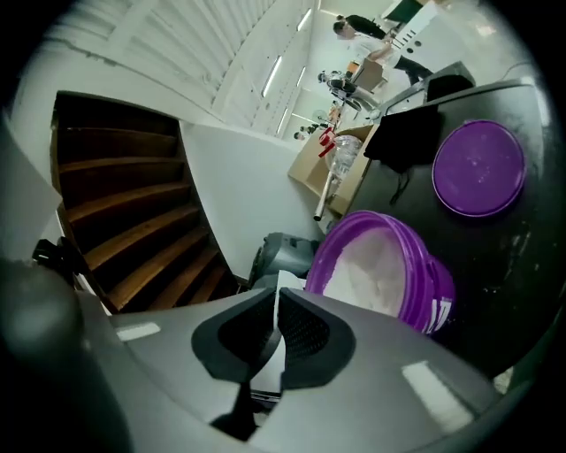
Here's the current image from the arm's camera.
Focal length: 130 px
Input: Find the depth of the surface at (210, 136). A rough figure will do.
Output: ~120 cm
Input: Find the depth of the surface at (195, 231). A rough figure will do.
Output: ~135 cm
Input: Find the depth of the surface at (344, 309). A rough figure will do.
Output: ~6 cm
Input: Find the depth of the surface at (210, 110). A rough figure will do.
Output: ~132 cm
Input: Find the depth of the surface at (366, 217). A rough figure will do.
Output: ~14 cm
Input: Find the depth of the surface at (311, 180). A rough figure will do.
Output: ~116 cm
